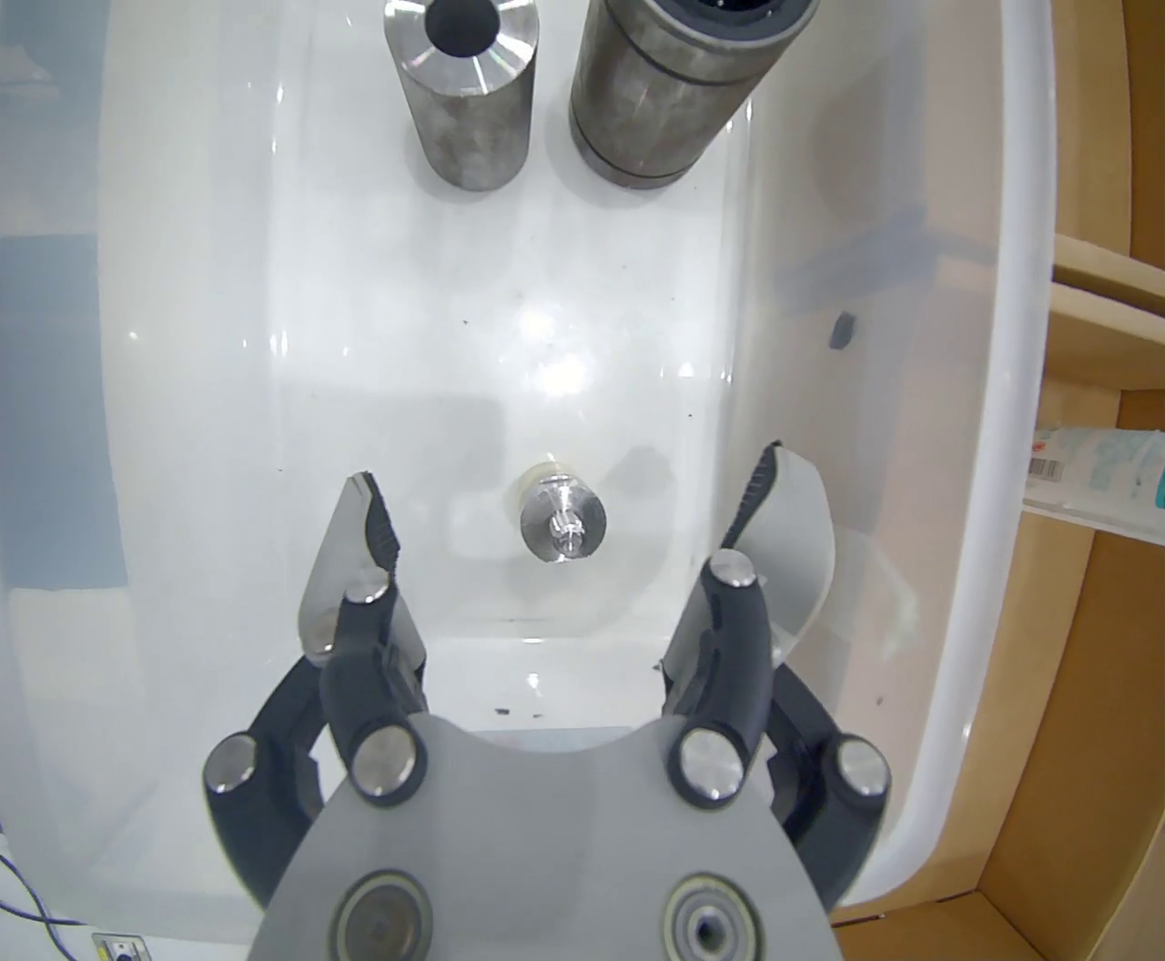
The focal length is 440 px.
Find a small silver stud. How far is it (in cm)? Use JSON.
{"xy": [555, 526], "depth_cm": 12.1}
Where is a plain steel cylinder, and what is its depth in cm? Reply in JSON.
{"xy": [469, 88], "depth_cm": 10.3}
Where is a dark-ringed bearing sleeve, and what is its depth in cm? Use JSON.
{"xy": [676, 93], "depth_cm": 10.5}
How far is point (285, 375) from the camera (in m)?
0.15
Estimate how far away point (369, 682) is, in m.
0.07
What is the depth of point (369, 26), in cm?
14.1
